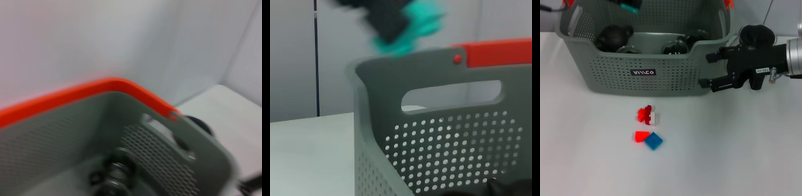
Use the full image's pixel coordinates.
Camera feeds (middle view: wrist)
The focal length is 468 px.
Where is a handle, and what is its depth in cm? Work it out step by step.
Location: (518, 52)
Opposite edges: (516, 39), (516, 63)
Span in the image = 63 - 39 = 24 px
Physical span ~ 2.4 cm
Depth = focal length * physical span / span in the image = 468 * 2.4 / 24 = 46.8 cm
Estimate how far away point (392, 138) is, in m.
0.477
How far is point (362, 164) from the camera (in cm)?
40.5
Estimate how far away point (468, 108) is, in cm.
49.1
